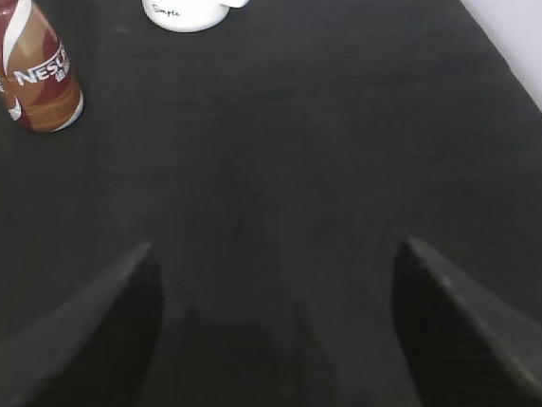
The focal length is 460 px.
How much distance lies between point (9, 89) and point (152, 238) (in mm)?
141

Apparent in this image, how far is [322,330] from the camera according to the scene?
0.28 metres

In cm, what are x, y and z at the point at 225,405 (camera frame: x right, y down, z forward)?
(-2.4, 10.7, 25.7)

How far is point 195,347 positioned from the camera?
0.900ft

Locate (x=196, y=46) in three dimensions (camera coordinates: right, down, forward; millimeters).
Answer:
(-69, -146, 431)

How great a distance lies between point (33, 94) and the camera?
1.079 ft

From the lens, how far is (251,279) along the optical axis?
0.976 feet

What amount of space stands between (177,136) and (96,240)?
0.336 ft

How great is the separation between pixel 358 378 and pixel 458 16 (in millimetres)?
371

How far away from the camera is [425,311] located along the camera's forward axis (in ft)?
0.31

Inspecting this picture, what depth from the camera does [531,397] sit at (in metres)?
0.06

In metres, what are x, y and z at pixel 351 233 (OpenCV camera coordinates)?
(0.054, 0.021, 0.315)

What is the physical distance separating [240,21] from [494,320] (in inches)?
16.92

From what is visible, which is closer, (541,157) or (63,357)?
(63,357)

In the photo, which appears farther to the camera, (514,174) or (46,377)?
(514,174)

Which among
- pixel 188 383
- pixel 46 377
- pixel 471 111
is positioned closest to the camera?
pixel 46 377

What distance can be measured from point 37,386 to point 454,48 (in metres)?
0.45

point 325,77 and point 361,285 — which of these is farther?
point 325,77

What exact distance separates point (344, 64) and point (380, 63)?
3.3 centimetres

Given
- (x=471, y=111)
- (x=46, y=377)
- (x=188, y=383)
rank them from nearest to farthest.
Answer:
1. (x=46, y=377)
2. (x=188, y=383)
3. (x=471, y=111)

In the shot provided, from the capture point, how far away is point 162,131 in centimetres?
37.0

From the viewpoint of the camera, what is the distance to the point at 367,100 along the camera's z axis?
1.276ft

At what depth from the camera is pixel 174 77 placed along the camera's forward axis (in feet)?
1.34
